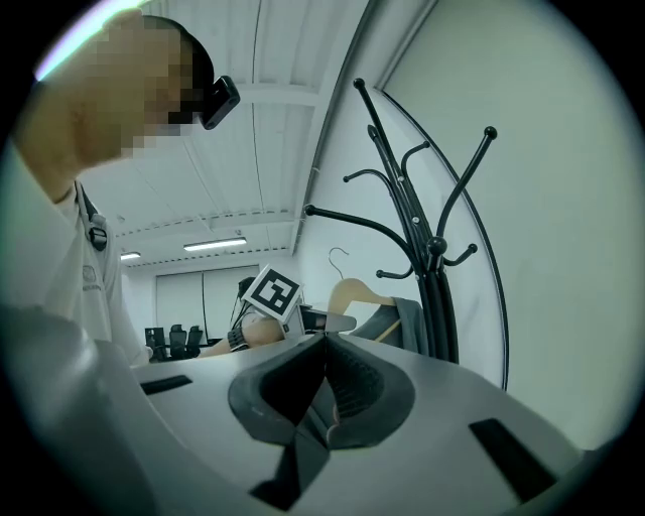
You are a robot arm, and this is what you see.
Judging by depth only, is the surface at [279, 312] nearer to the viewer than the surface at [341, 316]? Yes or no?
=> Yes
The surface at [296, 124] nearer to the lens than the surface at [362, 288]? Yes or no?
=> No
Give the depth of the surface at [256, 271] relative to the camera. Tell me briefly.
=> Its depth is about 382.5cm.
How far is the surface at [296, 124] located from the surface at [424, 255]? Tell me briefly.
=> It comes to 162.5cm.
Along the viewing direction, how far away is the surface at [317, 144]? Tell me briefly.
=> 135.0cm.
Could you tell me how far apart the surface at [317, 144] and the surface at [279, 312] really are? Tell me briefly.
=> Close to 167.8cm.
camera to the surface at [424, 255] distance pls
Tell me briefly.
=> 23.0cm from the camera.
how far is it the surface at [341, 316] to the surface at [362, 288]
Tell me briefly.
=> They're about 8.8cm apart.
